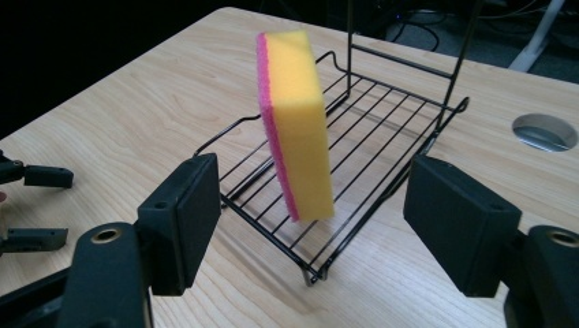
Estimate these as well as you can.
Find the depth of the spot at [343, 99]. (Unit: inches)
13 inches, roughly.
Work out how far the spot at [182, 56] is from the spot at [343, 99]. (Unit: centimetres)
Close to 29 centimetres.
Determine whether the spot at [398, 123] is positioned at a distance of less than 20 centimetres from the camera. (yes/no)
no
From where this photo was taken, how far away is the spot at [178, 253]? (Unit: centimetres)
Maybe 7 centimetres.
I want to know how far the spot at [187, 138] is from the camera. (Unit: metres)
Its depth is about 0.35 metres.
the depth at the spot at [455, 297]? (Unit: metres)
It's 0.20 metres away.
